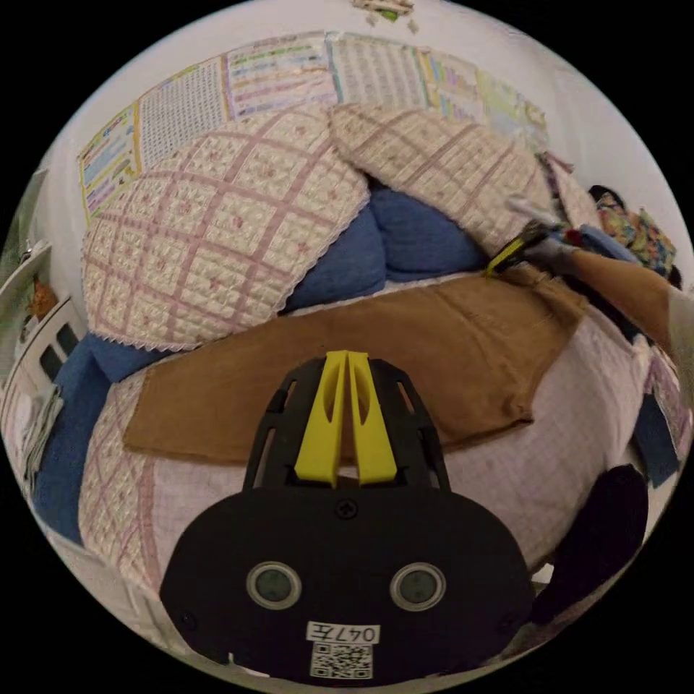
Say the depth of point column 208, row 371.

59.7 cm.

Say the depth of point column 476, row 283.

78.3 cm.

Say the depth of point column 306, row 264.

65.1 cm.

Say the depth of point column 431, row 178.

62.9 cm.

